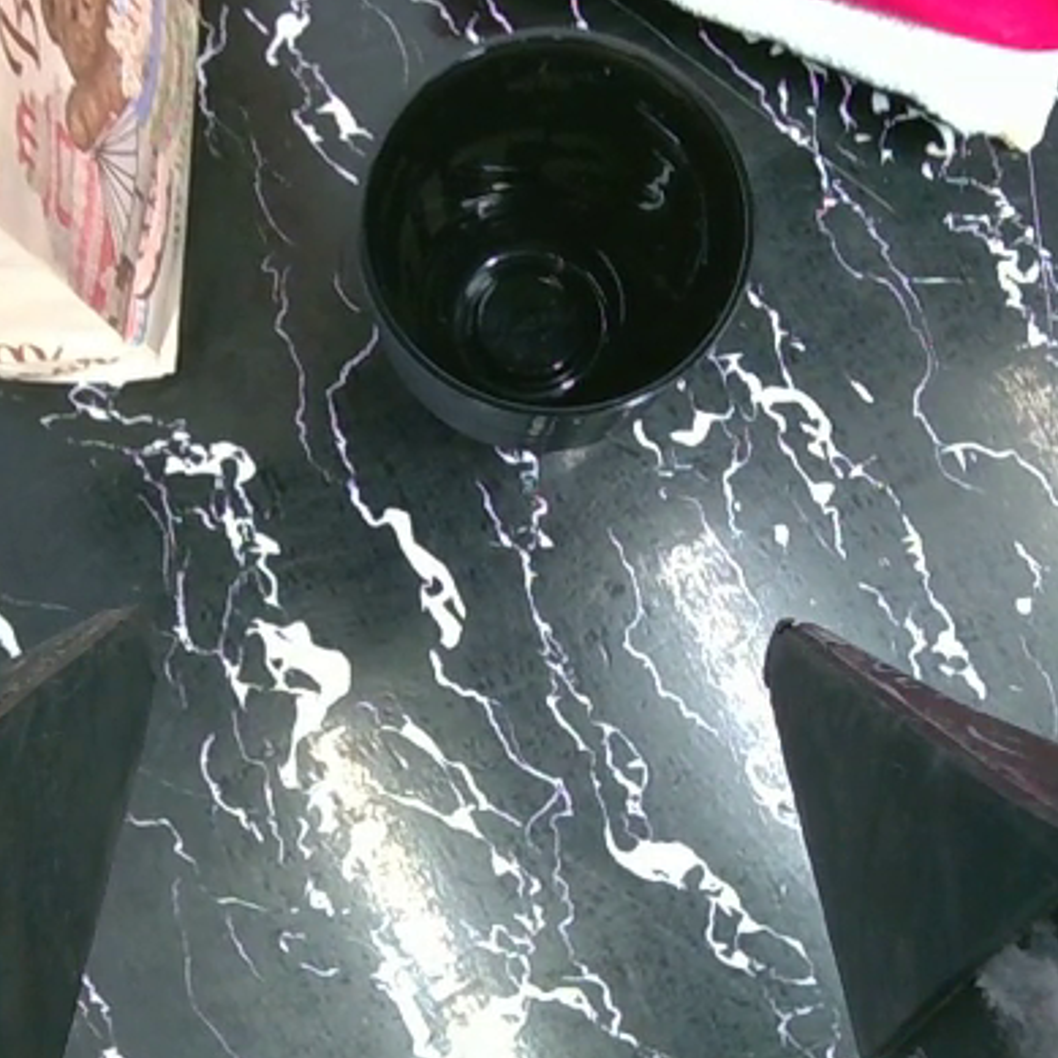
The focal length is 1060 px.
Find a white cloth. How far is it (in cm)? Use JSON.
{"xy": [994, 91], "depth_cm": 35.8}
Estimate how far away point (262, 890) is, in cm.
36.7
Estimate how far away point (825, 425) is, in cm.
38.0
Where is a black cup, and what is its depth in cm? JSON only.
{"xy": [558, 216], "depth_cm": 31.1}
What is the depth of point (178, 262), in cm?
36.9
